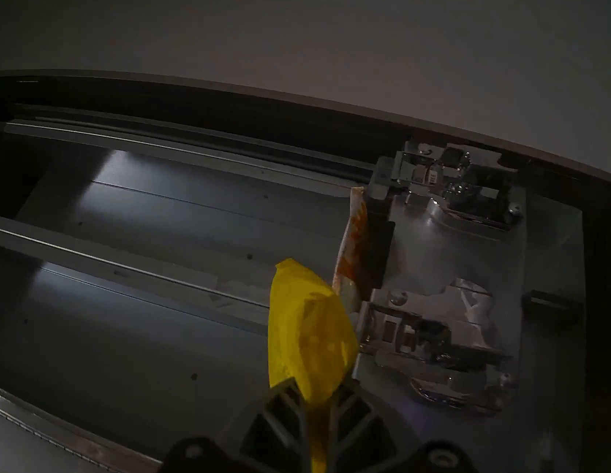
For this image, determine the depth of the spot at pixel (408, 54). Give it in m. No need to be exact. 0.41 m.
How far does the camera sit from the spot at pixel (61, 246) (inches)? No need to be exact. 10 in.
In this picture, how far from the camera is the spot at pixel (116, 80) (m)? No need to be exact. 0.32 m.
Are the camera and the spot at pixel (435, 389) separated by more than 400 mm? No.
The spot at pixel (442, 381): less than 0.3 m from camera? Yes.
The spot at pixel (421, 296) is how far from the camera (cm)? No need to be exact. 21 cm.
